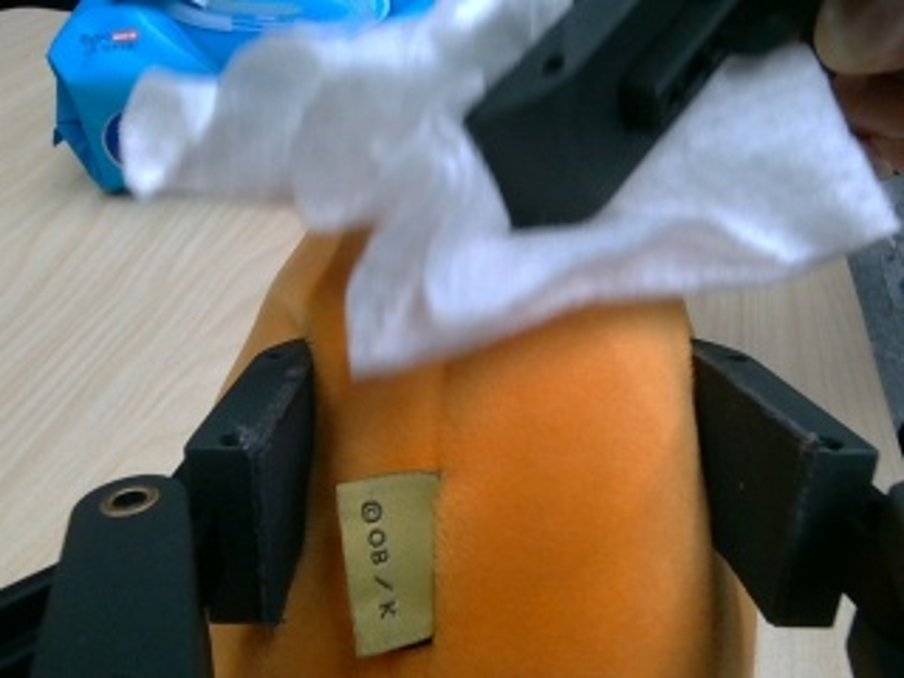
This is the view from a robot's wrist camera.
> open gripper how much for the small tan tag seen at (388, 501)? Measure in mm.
10 mm.
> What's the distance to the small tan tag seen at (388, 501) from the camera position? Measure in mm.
74 mm.
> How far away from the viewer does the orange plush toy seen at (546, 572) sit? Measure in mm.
72 mm.
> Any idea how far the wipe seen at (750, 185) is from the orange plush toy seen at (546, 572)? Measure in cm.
5.9 cm.
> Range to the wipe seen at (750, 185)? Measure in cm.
8.4 cm.
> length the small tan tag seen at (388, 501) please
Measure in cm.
2.0 cm.
